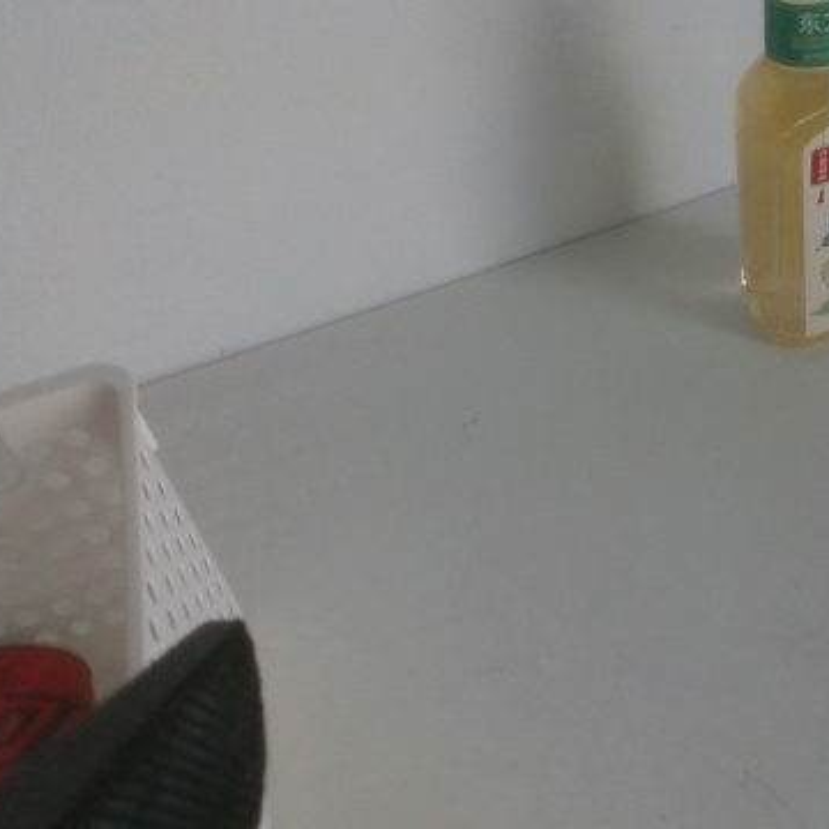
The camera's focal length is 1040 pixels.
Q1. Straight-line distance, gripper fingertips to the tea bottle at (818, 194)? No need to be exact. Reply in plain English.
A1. Around 37 centimetres, I'd say.

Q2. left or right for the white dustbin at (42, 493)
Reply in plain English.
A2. The white dustbin at (42, 493)? left.

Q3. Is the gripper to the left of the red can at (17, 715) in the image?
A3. nope

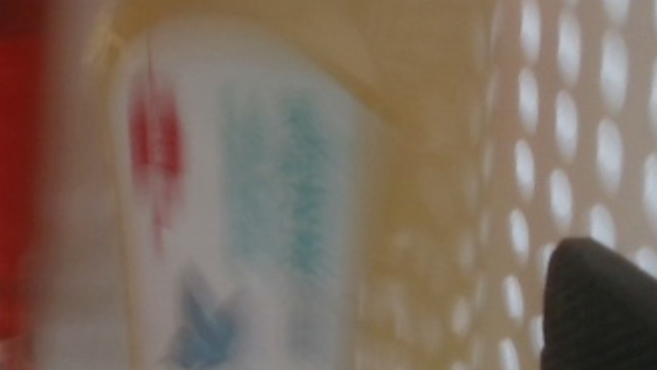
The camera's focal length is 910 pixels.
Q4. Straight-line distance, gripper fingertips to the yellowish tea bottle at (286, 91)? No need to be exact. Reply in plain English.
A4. Around 7 centimetres, I'd say.

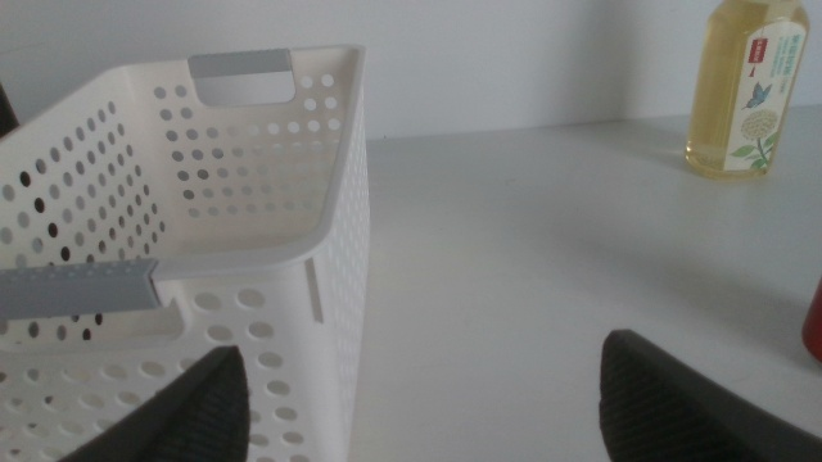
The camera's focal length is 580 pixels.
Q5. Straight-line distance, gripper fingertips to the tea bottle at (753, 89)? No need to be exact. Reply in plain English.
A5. Around 44 centimetres, I'd say.

